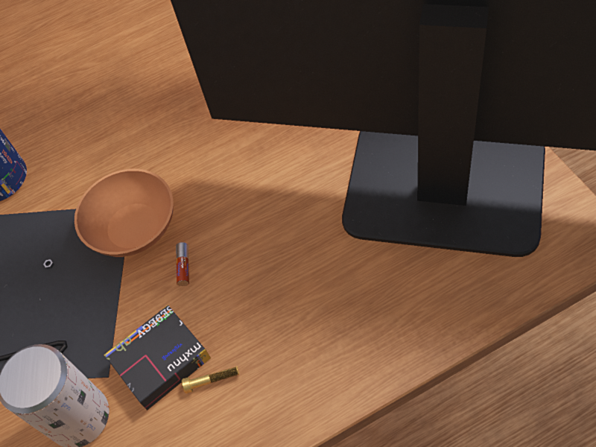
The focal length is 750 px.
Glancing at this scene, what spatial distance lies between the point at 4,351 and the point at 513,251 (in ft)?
1.872

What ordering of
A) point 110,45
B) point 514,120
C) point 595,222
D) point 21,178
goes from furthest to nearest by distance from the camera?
point 110,45 > point 21,178 > point 595,222 > point 514,120

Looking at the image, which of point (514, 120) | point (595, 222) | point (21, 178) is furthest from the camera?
point (21, 178)

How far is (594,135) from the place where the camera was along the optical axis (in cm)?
74.5

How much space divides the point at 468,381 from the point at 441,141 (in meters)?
0.976

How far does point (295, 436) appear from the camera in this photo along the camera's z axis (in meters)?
0.746

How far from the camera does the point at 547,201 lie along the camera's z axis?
850mm

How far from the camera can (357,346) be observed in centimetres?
78.8

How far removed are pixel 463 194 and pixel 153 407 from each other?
0.404 metres

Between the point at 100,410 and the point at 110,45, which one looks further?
the point at 110,45

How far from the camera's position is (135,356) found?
2.576 ft

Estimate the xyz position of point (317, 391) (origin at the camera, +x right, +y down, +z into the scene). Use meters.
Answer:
(0.020, 0.171, 0.768)

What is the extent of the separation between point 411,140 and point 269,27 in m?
0.269

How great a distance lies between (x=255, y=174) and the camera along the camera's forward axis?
3.023ft

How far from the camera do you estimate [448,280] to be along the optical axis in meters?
0.814

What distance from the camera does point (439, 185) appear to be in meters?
0.825

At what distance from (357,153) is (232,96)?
18.0 cm

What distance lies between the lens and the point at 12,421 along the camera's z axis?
2.601ft

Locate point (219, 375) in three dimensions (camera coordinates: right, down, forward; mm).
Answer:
(-81, 157, 777)

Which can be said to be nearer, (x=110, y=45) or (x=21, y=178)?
(x=21, y=178)

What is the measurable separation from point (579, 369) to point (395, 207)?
3.081ft

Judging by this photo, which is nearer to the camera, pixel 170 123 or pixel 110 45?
pixel 170 123

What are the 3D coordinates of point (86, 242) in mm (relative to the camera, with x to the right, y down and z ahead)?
(-240, 22, 852)
